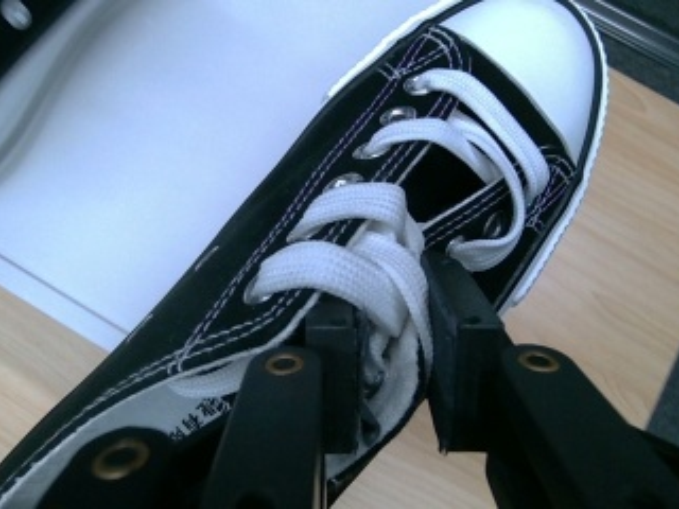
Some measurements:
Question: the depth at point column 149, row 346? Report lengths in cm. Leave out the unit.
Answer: 9.6

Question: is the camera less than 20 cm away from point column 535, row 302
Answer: No.

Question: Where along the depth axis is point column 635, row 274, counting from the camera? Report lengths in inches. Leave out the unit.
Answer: 14.5

